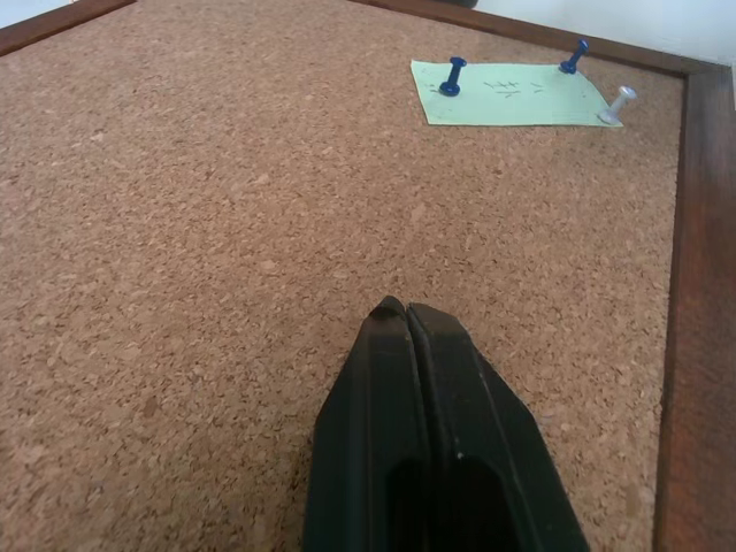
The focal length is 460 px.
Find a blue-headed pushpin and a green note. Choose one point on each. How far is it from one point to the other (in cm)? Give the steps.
Blue-headed pushpin: at (449, 86), depth ≈ 17.8 cm
Green note: at (501, 94), depth ≈ 17.9 cm
Gap across the image ≈ 2.1 cm
Depth gap = 17.9 - 17.8 = 0.1 cm
Total distance = √(gap across the image² + depth gap²) = √(2.1² + 0.1²) = 2.1 cm
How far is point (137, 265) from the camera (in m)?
0.114
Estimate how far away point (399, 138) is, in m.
0.156
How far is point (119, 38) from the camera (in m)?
0.197
